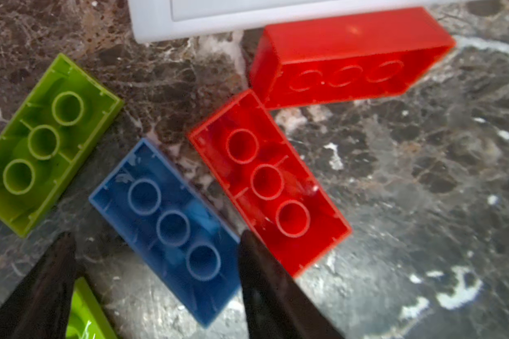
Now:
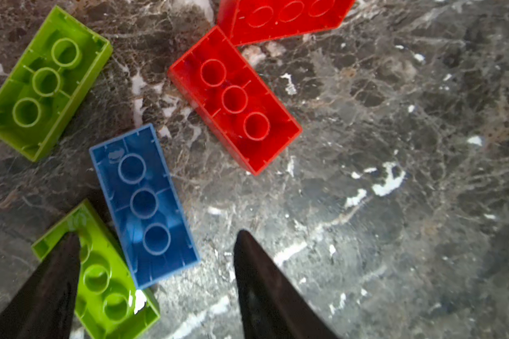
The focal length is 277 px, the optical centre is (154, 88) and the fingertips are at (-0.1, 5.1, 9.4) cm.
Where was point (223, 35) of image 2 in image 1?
[258, 100]
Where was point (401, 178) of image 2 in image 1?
[476, 289]
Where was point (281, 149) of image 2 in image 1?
[323, 252]
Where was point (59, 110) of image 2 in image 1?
[56, 178]
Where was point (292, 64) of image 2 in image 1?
[340, 132]
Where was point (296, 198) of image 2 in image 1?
[336, 300]
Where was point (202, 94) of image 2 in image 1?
[227, 169]
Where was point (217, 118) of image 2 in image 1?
[243, 199]
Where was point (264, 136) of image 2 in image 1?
[302, 232]
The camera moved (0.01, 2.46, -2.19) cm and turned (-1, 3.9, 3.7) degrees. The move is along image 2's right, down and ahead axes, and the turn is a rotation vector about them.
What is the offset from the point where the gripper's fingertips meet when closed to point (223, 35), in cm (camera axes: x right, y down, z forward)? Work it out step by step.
Match in image 1: (258, 100)
Lens distortion: small
Corrected for the turn = (258, 100) rotated by (1, -3.9, -3.7) degrees = (237, 89)
Parallax in y = 89 - 35 = 54 px
Pixels from centre = 89 - 88 = 1 px
Depth = (focal length × move down - pixels from centre × move ahead) / parallax = (277 × 2.46 - 1 × (-2.19)) / 54 = (681.42 - (-2.19)) / 54 = 683.61 / 54 = 12.7 cm
Right of the camera = (x - centre x) × depth / focal length = (223 - 154) × 12.7 / 277 = 3.2 cm
Down from the camera = (y - centre y) × depth / focal length = (35 - 88) × 12.7 / 277 = -2.4 cm
Offset = (right, down, depth) - fingertips = (3.2, -2.4, 12.7) - (-0.1, 5.1, 9.4) = (3.3, -7.5, 3.3) cm
Is that point where the fingertips would close? no
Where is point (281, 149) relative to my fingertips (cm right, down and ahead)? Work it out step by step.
Match in image 1: (323, 252)
Lens distortion: small
Corrected for the turn = (323, 252) rotated by (1, -3.9, -3.7) degrees = (306, 229)
Parallax in y = 229 - 149 = 80 px
Pixels from centre = 229 - 88 = 141 px
Depth = (focal length × move down - pixels from centre × move ahead) / parallax = (277 × 2.46 - 141 × (-2.19)) / 80 = (681.42 - (-308.79)) / 80 = 990.21 / 80 = 12.4 cm
Right of the camera ≈ 5.8 cm
Down from the camera ≈ 2.6 cm
Offset = (right, down, depth) - fingertips = (5.8, 2.6, 12.4) - (-0.1, 5.1, 9.4) = (5.9, -2.5, 3.0) cm
Is that point where the fingertips would close? no
